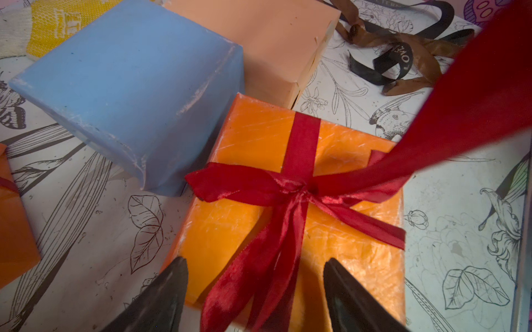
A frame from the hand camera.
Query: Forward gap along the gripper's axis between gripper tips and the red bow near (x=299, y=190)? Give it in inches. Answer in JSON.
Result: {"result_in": 1.0}
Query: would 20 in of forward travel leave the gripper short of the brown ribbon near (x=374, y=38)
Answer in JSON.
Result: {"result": false}
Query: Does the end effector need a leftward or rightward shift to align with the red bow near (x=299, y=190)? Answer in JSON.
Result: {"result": "right"}
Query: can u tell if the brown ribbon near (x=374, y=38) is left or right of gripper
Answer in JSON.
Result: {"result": "right"}
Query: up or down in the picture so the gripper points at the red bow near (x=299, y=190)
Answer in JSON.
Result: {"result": "up"}
